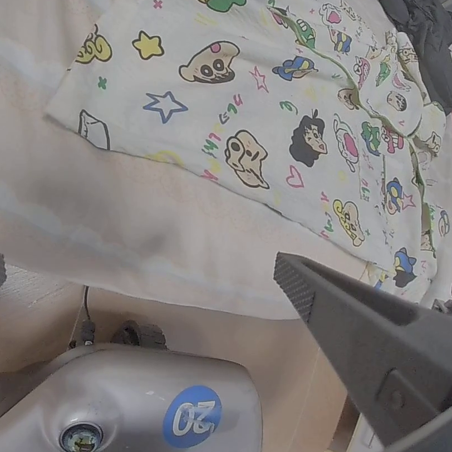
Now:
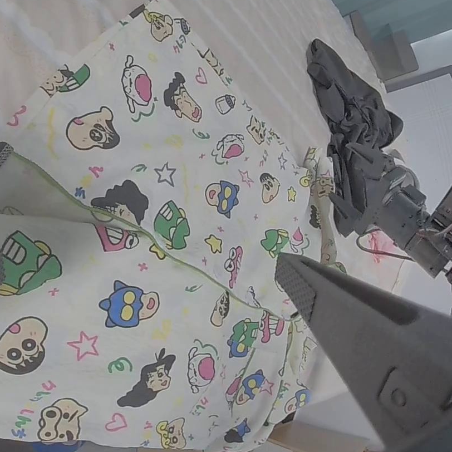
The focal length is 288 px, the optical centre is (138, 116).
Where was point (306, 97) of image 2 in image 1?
[372, 0]
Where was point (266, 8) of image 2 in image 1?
out of view
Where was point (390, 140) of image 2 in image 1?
out of view
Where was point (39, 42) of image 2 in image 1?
out of view
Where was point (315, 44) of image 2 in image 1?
out of view
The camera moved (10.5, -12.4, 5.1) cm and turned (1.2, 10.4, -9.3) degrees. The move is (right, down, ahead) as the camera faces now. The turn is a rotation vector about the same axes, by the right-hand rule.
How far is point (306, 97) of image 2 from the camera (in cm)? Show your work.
In image 1: (372, 0)
Lens distortion: too large to triangulate
Estimated depth ≈ 55.3 cm
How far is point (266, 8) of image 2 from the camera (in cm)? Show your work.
In image 1: out of view, so can't triangulate
Estimated depth ≈ 55.3 cm
